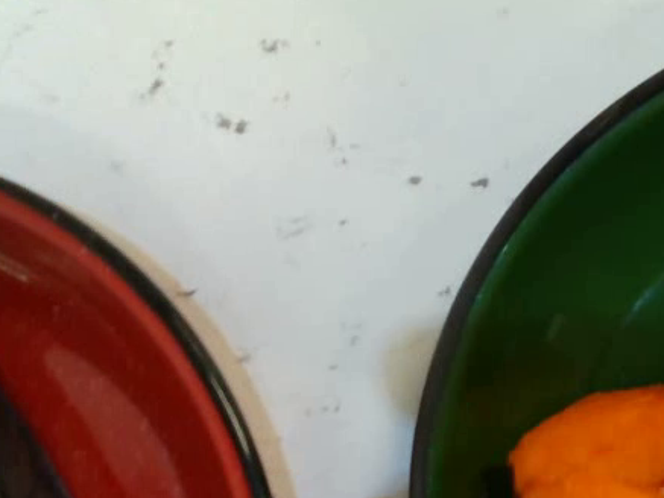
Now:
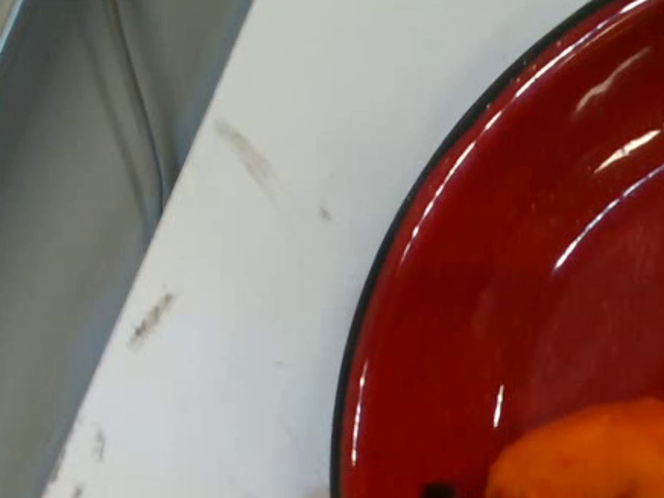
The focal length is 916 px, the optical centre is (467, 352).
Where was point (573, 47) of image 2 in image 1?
out of view
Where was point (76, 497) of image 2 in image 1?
out of view
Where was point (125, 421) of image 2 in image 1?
out of view
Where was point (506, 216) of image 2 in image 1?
out of view
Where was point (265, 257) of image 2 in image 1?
out of view
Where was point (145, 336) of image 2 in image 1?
out of view
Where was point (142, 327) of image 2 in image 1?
out of view
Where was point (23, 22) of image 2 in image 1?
out of view
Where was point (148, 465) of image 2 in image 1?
out of view
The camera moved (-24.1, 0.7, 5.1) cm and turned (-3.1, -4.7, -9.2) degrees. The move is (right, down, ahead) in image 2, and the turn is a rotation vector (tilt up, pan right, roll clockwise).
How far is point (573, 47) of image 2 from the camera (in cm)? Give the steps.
Match in image 1: out of view, so can't triangulate
Estimated depth: about 21.2 cm
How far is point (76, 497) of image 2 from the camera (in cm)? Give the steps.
Match in image 1: out of view, so can't triangulate
Estimated depth: about 27.2 cm
